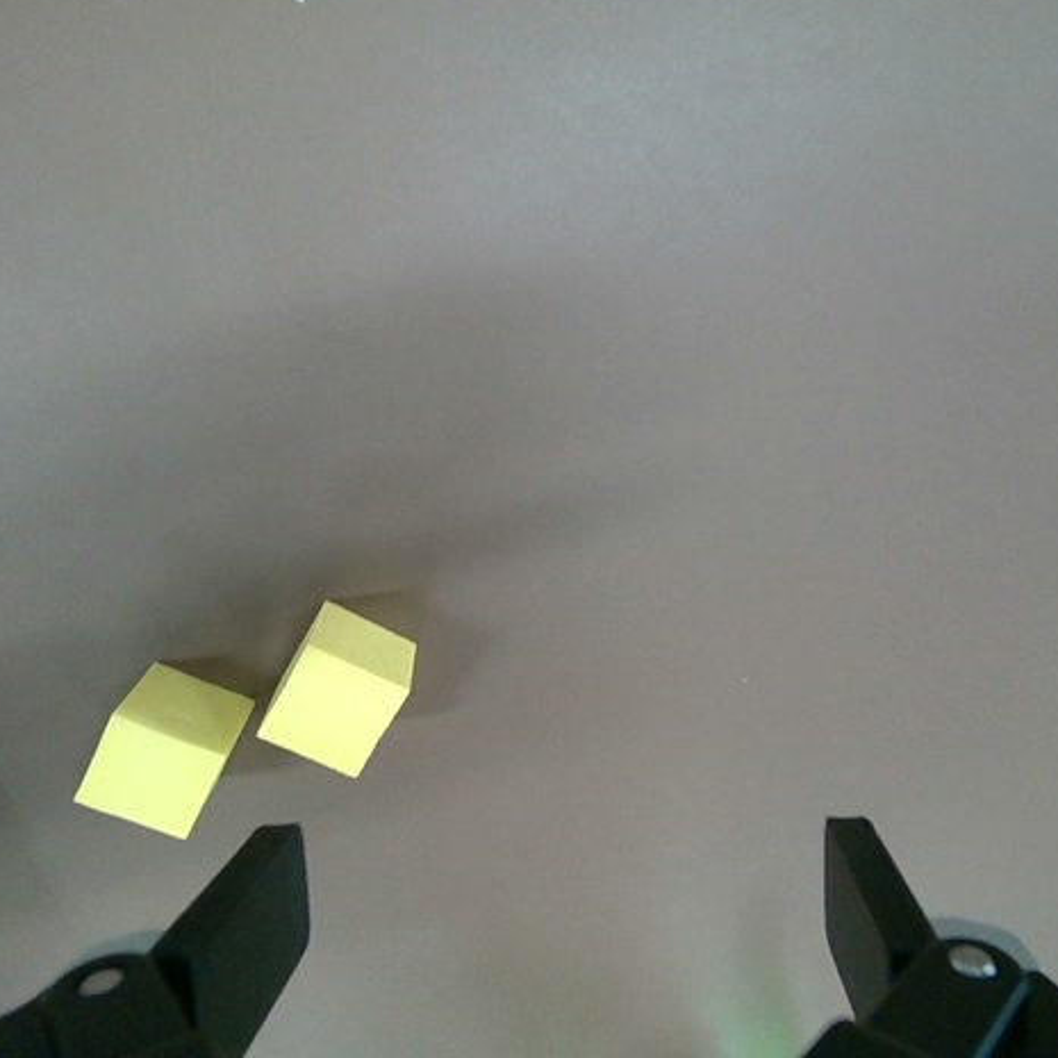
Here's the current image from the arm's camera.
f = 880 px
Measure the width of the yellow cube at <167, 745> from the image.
2.5 inches
